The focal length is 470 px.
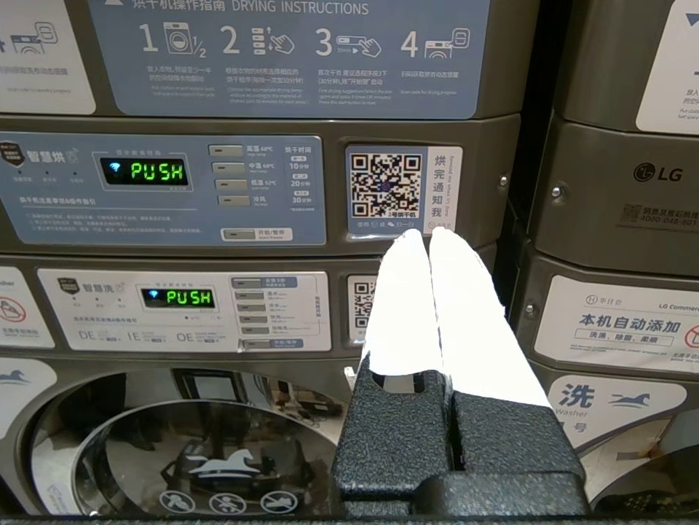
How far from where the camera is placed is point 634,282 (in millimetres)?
428

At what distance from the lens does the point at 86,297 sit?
48.9 cm

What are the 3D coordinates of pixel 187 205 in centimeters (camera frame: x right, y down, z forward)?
(-14.0, -5.0, 42.4)

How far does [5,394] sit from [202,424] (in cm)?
22.2

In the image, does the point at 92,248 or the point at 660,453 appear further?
the point at 660,453

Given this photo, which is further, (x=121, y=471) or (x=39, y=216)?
(x=121, y=471)

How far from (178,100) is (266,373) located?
299 mm

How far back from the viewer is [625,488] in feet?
1.960

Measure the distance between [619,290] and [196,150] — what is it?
403 millimetres

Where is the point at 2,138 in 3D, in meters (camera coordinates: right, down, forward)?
(-0.277, -0.099, 0.402)

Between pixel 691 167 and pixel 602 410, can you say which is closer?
pixel 691 167

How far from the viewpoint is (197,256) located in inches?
17.90

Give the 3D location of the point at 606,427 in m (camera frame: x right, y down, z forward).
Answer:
(0.306, 0.196, 0.537)

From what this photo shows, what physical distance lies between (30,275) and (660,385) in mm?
659

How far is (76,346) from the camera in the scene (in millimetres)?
527

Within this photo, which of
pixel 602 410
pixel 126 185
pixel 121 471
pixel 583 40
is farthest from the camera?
pixel 121 471

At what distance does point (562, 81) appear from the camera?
1.242 feet

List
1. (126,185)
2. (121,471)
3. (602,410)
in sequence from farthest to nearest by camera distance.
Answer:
(121,471)
(602,410)
(126,185)

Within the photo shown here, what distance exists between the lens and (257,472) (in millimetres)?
667

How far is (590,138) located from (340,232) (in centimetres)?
22.9

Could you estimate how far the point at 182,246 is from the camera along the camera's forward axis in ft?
1.474

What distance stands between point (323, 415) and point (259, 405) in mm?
78

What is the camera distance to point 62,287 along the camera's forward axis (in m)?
0.486
